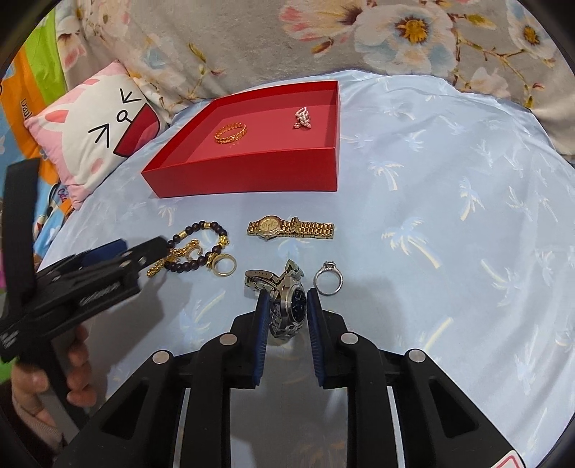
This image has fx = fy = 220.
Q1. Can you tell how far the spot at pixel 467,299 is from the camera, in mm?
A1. 119mm

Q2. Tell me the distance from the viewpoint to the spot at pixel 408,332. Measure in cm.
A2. 12.0cm

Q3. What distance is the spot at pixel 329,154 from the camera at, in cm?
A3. 17.5cm

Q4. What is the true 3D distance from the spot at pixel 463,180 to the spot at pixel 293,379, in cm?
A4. 24.8cm

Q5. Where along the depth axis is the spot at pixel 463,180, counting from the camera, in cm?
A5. 18.0cm

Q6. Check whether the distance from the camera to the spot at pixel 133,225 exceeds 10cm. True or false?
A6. true

